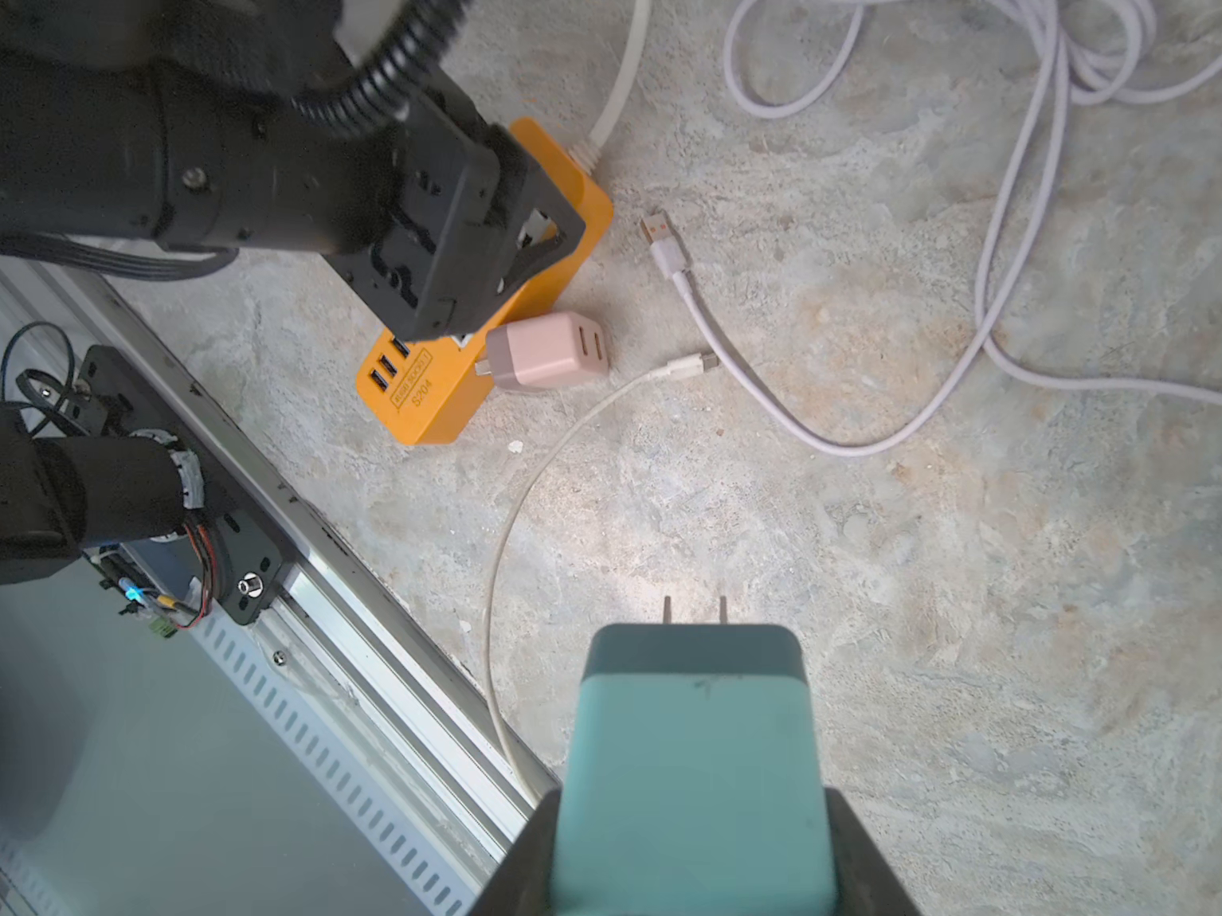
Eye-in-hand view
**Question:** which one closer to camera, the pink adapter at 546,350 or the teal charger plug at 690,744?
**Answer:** the teal charger plug

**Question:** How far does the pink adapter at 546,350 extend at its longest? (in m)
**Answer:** 0.062 metres

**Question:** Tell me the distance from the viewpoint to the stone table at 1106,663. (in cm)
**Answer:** 24.2 centimetres

